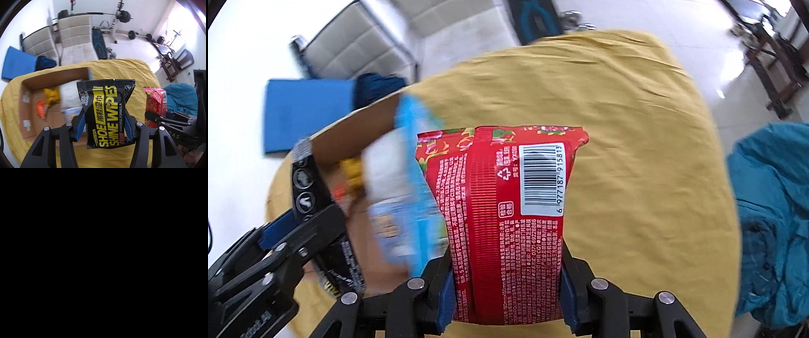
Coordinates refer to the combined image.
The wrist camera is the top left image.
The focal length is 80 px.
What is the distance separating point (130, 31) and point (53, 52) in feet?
6.478

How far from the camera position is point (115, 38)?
1.710m

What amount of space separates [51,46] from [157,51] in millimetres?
2628

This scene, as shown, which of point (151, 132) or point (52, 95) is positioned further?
point (52, 95)

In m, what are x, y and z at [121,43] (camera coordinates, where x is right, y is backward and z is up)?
(0.419, -1.650, 1.054)

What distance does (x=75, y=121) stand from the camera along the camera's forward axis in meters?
0.083

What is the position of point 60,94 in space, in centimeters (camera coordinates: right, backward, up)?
(-16.9, -27.1, -2.5)

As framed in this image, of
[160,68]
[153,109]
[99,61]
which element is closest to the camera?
[153,109]

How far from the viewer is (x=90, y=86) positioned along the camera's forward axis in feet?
0.332

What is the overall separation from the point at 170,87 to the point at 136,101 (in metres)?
0.645

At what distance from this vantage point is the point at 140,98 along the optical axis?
37.1 cm

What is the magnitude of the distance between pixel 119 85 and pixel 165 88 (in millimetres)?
910

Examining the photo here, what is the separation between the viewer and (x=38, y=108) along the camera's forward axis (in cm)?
22.9

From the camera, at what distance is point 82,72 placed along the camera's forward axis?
287 millimetres

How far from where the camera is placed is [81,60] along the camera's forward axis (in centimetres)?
77.9

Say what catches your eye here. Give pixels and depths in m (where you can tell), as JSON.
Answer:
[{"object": "cardboard box", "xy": [26, 103]}, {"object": "light blue pack", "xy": [72, 114], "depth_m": 0.252}, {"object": "white pack", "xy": [69, 95], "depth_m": 0.270}, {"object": "yellow pack", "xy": [52, 95], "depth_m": 0.269}, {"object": "orange pack", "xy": [41, 109], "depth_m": 0.230}, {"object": "blue mat", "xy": [16, 64]}]

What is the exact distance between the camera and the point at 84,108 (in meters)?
0.099

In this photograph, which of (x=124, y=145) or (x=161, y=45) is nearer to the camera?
(x=124, y=145)
